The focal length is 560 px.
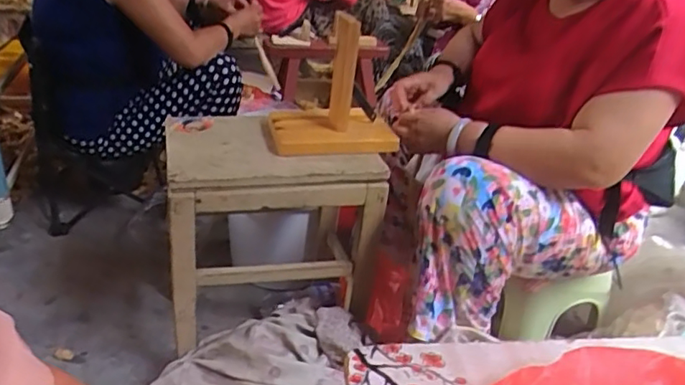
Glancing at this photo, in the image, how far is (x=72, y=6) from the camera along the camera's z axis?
4.172 feet

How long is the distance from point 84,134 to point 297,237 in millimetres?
620

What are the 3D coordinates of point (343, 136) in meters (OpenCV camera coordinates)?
(0.002, -0.100, 1.005)

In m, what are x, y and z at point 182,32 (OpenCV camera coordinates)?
(-0.373, -0.373, 1.291)

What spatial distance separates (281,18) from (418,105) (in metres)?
1.677

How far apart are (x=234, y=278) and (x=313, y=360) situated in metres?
0.199

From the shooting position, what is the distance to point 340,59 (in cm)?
100.0

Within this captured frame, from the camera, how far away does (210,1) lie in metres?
1.664

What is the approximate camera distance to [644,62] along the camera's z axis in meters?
0.900

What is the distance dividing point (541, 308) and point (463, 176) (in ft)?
1.730

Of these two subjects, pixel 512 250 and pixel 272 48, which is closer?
pixel 512 250

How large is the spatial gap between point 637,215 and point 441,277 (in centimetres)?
42.1

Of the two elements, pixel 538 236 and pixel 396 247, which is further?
pixel 396 247

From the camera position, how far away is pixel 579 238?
1023 millimetres

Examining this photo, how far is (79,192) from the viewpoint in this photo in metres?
1.614

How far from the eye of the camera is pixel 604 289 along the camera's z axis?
128.4 cm

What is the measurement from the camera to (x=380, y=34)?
2433mm

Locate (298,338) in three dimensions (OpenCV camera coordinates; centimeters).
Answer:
(-7.9, 26.1, 100.7)

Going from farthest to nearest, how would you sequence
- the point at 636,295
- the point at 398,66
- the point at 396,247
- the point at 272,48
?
1. the point at 398,66
2. the point at 272,48
3. the point at 396,247
4. the point at 636,295

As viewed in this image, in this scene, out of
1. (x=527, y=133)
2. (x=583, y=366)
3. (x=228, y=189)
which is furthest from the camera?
(x=527, y=133)

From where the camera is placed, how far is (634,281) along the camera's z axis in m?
1.276

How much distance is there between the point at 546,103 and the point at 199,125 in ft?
2.164
